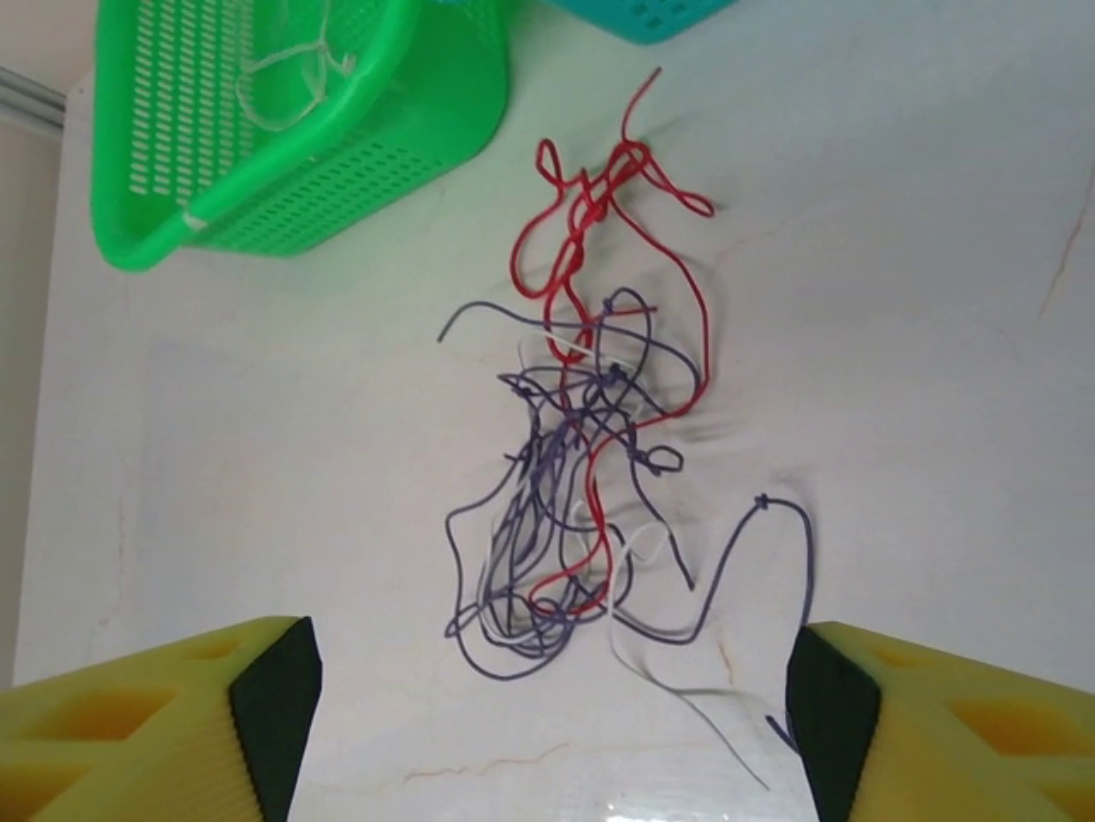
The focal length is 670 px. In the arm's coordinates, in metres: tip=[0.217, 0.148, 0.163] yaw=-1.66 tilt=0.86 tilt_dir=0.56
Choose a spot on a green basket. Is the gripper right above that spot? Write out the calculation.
Green basket: pixel (189, 172)
Going straight down, the gripper lands at: (825, 586)
Error right in the picture ≈ -0.338 m
Error up in the picture ≈ 0.230 m
Picture right, in the arm's axes = (cos(yaw), sin(yaw)) = (cos(-1.66), sin(-1.66)) = (-0.089, -0.996)
Picture up, in the arm's axes = (-sin(yaw), cos(yaw)) = (0.996, -0.089)
Move = error right * picture right + error up * picture up = -0.338 * (-0.089, -0.996) + 0.230 * (0.996, -0.089) = (0.259, 0.316) m
New position = tip + move = (0.217, 0.148) + (0.259, 0.316) = (0.476, 0.464) m
Distance to move = sqrt(0.259^2 + 0.316^2) = 0.409 m
Lined up (within 0.02 m)? 0.409 >= 0.02, so no
